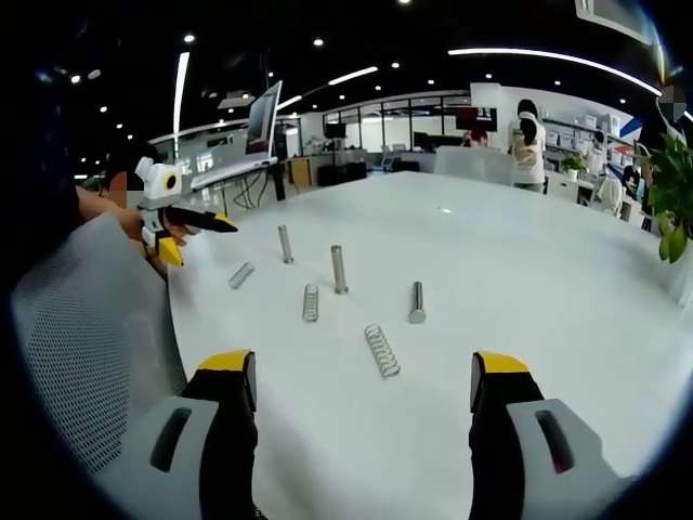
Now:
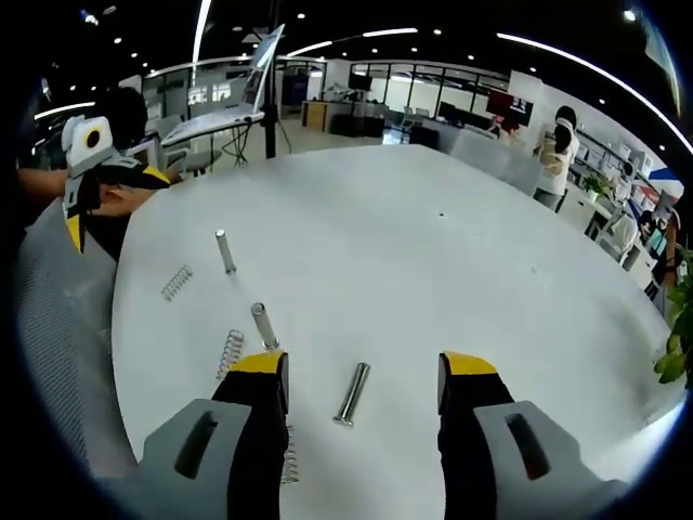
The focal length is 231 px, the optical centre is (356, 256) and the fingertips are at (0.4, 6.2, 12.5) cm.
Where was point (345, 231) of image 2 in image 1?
[369, 230]
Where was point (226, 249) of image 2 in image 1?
[286, 240]
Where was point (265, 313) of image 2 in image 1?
[340, 253]
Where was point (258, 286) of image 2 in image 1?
[315, 266]
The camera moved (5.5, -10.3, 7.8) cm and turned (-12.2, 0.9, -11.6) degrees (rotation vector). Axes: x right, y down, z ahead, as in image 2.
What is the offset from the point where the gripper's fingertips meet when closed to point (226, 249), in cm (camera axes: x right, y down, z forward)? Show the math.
Match in image 1: (286, 240)
Lens distortion: noticeable, but triangulation still works here
With the camera's turn undone = (286, 240) rotated by (12.2, -0.9, 11.6) degrees = (289, 174)
Disparity in y = 174 − 249 = -75 px
Pixels from centre = 174 − 256 = -82 px
Depth = (focal length × move down − pixels from centre × move ahead) ÷ disparity = (231 × (-10.3) − (-82) × 7.8) ÷ (-75) = (-2379.3 − (-639.6)) ÷ (-75) = -1739.7 ÷ (-75) = 23.2 cm
Right of the camera ≈ -14.6 cm
Down from the camera ≈ -0.8 cm
Offset = (right, down, depth) − fingertips = (-14.6, -0.8, 23.2) − (0.4, 6.2, 12.5) = (-15.0, -7.0, 10.7) cm
Would the fingertips close on that exact spot? no
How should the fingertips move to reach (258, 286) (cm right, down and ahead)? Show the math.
Match in image 1: (315, 266)
Lens distortion: small
With the camera's turn undone = (315, 266) rotated by (12.2, -0.9, 11.6) degrees = (314, 208)
Disparity in y = 208 − 286 = -78 px
Pixels from centre = 208 − 256 = -48 px
Depth = (focal length × move down − pixels from centre × move ahead) ÷ disparity = (231 × (-10.3) − (-48) × 7.8) ÷ (-78) = (-2379.3 − (-374.4)) ÷ (-78) = -2004.9 ÷ (-78) = 25.7 cm
Right of the camera ≈ -11.8 cm
Down from the camera ≈ 3.6 cm
Offset = (right, down, depth) − fingertips = (-11.8, 3.6, 25.7) − (0.4, 6.2, 12.5) = (-12.2, -2.6, 13.2) cm
Would the fingertips close on that exact spot? no
